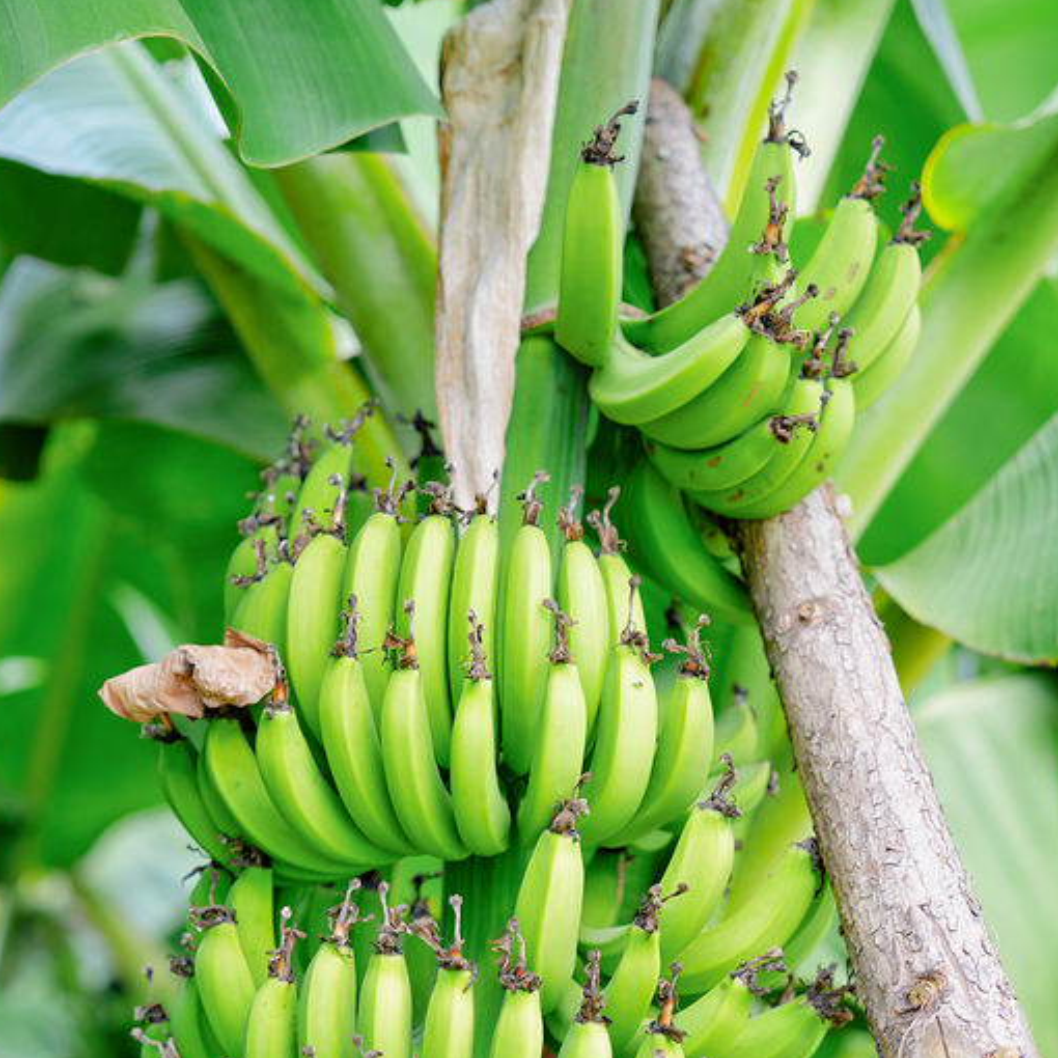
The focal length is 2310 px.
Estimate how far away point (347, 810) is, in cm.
127.1
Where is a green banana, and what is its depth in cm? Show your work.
Location: (523, 633)
Edge pixels: (515, 770), (540, 474)
Span in the image = √((540 - 515)² + (770 - 474)²) = 297 px
Real span ≈ 16.1 cm
Distance = focal length · real span / span in the image = 2310 · 16.1 / 297 = 125.2 cm
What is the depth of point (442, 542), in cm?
128.1
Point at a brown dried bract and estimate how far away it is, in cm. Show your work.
Location: (193, 681)
Edge pixels: (100, 702), (274, 660)
Span in the image = √((274 - 100)² + (702 - 660)²) = 179 px
Real span ≈ 9.5 cm
Distance = focal length · real span / span in the image = 2310 · 9.5 / 179 = 122.6 cm
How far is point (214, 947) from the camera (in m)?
1.247
